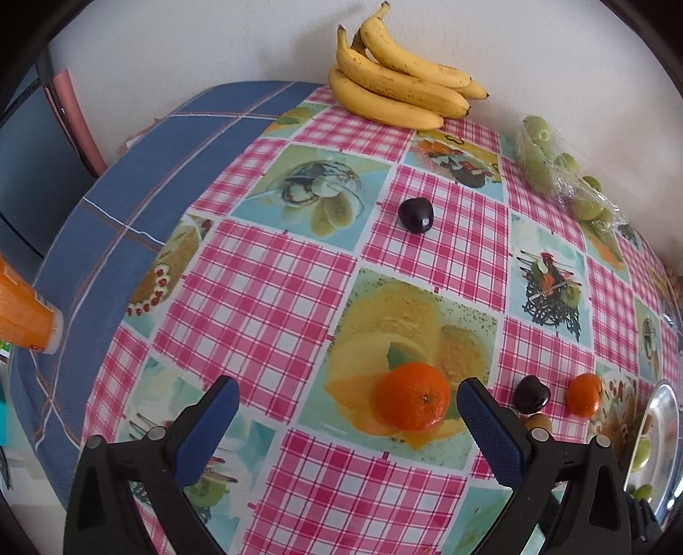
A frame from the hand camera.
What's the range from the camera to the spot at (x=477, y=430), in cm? 8.4 cm
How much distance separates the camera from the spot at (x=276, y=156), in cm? 24.0 cm
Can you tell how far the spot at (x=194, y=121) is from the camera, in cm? 29.4 cm
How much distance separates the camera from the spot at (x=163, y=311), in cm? 17.0 cm
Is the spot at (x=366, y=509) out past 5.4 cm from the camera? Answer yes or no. yes
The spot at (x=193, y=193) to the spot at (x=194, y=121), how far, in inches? 8.3 in
